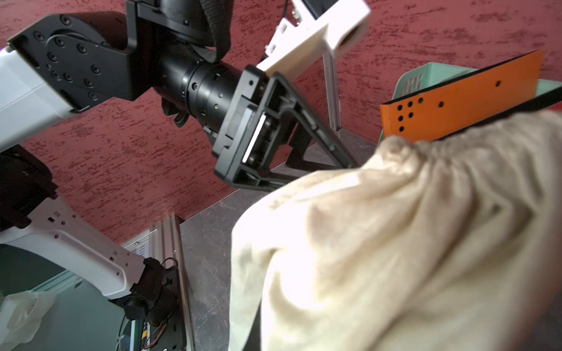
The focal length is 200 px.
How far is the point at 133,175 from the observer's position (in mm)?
615

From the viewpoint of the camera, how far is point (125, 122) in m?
0.547

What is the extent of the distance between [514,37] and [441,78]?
107 mm

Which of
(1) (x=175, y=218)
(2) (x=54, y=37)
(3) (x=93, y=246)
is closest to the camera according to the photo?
(2) (x=54, y=37)

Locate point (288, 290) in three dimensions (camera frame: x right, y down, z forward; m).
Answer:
(0.002, 0.036, 0.069)

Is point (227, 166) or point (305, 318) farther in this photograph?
point (227, 166)

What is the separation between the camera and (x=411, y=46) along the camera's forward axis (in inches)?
19.76

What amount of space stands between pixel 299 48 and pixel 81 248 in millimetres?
399

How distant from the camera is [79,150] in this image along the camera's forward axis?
527 mm

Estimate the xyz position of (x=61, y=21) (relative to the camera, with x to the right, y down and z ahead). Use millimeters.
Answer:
(-152, -99, 137)

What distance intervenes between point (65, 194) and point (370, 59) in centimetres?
94.3

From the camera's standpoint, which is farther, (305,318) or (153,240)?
(153,240)

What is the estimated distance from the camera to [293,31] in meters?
0.155

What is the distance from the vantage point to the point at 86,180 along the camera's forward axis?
56.4cm

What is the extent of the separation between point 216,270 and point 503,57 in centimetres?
73.6

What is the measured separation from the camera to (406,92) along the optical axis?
46.8 centimetres

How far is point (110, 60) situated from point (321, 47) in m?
0.157

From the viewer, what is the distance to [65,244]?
0.291 m

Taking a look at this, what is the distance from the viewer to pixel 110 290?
1.154ft

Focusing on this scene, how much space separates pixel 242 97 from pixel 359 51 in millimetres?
653

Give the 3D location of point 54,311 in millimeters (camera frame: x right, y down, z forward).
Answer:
(-623, 350, 566)

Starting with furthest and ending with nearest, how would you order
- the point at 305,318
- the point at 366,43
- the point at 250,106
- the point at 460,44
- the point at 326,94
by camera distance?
the point at 326,94, the point at 366,43, the point at 460,44, the point at 250,106, the point at 305,318

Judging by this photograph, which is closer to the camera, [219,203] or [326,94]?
[219,203]
